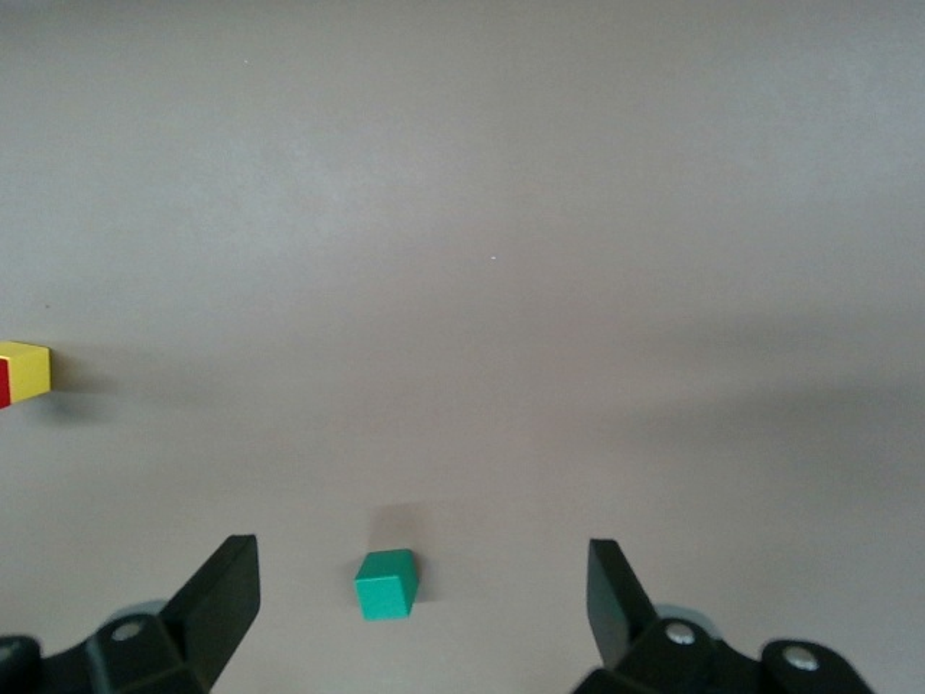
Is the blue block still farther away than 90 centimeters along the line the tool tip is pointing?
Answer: No.
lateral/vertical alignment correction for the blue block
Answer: Left by 6.6 centimeters, down by 21.7 centimeters.
